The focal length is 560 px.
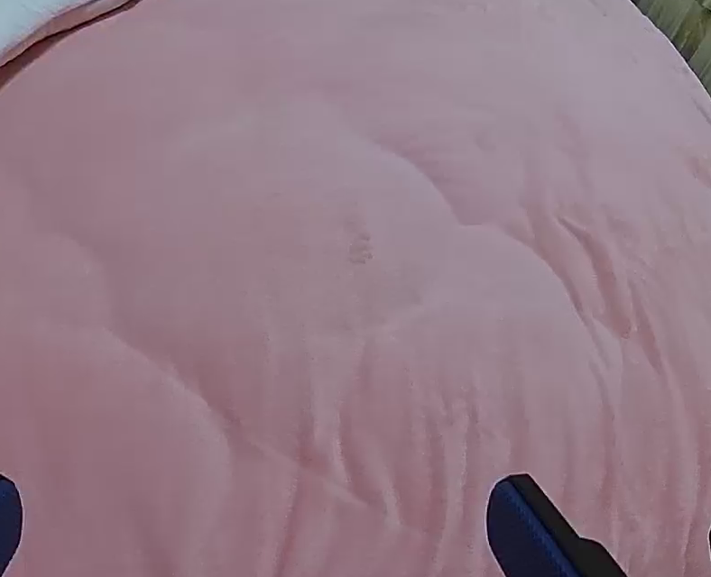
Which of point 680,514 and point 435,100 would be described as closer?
point 680,514

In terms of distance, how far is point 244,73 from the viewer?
688mm

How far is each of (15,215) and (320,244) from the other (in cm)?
33.7

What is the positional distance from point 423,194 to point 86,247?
1.167 feet

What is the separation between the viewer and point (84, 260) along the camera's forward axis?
0.498m

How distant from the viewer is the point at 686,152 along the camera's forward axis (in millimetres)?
688

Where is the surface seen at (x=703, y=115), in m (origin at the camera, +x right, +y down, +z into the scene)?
(0.585, -0.284, 0.752)

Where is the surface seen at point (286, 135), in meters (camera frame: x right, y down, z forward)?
(-0.075, -0.177, 0.621)

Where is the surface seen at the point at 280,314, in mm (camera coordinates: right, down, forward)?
(-67, 23, 489)

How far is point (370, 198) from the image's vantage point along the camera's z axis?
577 millimetres

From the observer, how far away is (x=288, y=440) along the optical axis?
427 mm

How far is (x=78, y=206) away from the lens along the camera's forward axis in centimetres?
53.5

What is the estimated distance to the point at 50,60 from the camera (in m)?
0.688

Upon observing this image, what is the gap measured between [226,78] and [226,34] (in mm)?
122

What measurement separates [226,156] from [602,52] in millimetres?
660

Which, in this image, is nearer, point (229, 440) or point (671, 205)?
point (229, 440)

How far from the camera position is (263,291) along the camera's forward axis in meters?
0.500

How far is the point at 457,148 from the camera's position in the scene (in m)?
0.637

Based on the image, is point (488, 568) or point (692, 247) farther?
point (692, 247)

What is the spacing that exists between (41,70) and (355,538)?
74.1cm

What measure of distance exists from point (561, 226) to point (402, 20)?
436mm
